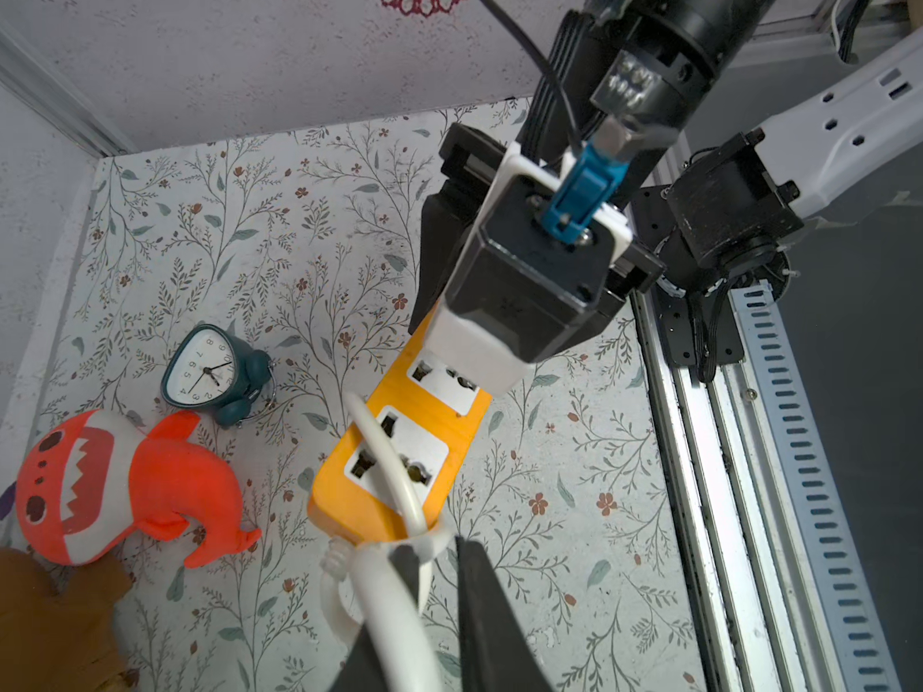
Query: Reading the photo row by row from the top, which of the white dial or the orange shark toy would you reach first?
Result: the white dial
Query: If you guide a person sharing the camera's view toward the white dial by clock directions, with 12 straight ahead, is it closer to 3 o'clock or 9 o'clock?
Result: 9 o'clock
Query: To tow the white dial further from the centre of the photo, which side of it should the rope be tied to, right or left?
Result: left
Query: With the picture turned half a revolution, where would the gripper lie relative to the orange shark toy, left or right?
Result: left
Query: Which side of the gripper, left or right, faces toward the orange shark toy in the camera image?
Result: left
